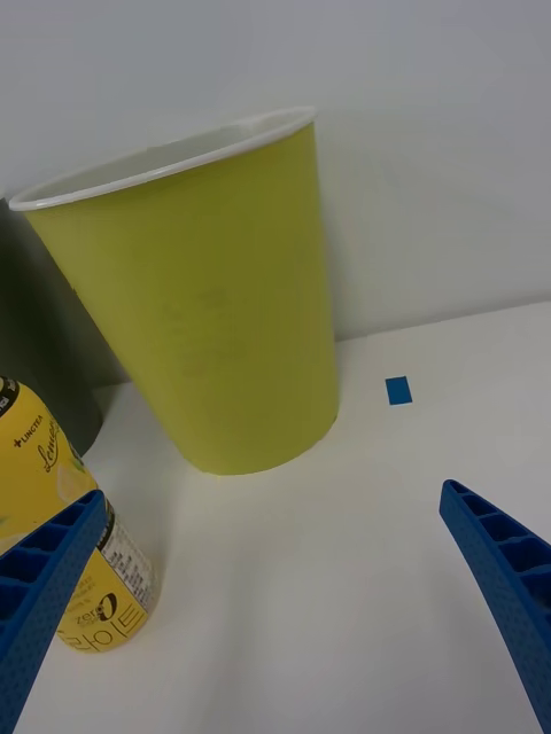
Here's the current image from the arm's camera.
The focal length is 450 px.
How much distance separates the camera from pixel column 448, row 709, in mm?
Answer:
205 millimetres.
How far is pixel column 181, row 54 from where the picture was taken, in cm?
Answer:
35.2 centimetres.
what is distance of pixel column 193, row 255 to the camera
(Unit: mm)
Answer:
248 millimetres.
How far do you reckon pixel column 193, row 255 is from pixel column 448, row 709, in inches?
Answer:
10.1 inches.
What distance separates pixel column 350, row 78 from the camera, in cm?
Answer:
36.0 centimetres.
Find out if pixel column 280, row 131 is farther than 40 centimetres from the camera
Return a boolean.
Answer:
False
